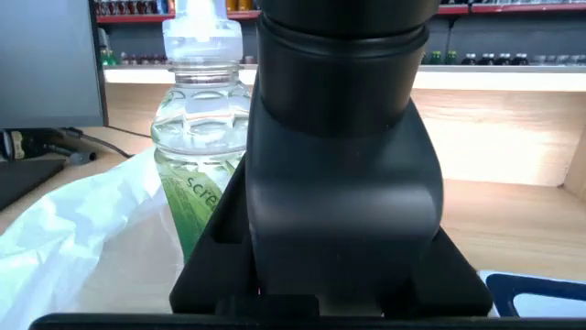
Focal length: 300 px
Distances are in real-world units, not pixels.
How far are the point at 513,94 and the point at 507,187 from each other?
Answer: 14.0 cm.
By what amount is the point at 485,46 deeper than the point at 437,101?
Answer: 132.3 cm.
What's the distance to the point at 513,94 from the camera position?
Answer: 43.9 cm.
